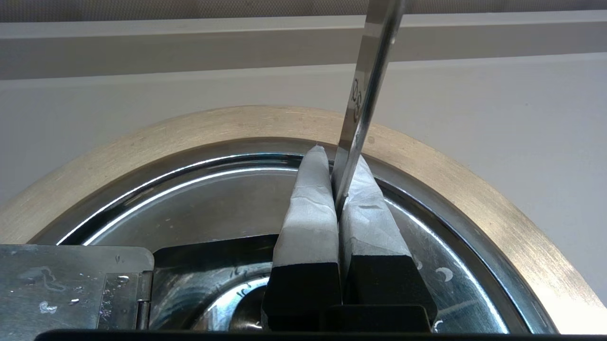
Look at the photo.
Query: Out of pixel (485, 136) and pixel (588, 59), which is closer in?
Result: Pixel (485, 136)
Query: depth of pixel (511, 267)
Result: 0.132m
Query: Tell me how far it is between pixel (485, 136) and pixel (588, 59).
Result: 0.112m
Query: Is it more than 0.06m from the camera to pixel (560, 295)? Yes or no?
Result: Yes
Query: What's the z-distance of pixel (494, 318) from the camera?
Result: 0.124m
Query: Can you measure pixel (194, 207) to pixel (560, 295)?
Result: 0.160m
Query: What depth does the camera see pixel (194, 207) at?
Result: 0.137m
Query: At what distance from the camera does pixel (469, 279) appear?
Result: 0.132m
